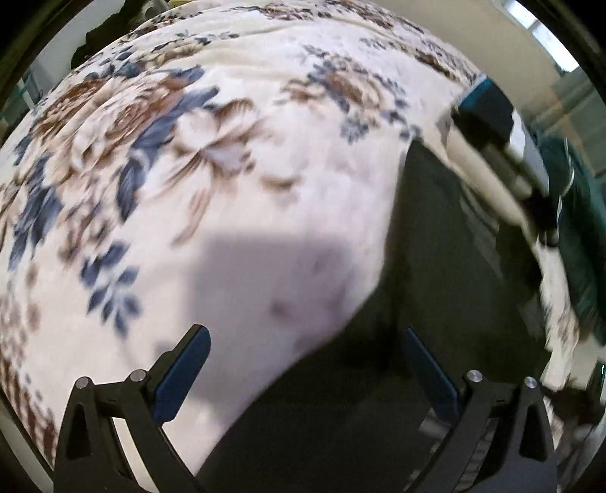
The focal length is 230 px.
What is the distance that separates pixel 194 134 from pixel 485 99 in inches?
13.13

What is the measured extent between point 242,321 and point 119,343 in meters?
0.094

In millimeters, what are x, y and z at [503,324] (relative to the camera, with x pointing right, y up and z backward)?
(187, -67, -165)

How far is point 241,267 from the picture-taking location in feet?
0.494

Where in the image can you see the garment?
(447, 258)

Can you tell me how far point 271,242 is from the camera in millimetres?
161

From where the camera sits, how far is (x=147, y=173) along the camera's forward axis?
0.144 meters

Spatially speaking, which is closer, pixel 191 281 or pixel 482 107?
pixel 191 281

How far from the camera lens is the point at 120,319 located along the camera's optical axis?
11.5 centimetres

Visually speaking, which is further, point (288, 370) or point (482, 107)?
point (482, 107)

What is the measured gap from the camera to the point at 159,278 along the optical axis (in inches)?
5.16

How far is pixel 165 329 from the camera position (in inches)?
4.89

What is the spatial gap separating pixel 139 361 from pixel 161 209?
0.107 metres

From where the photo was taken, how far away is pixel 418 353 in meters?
0.088

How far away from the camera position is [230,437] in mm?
113

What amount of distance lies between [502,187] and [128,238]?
0.396 meters

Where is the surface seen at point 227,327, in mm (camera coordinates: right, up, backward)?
(-53, -45, -138)
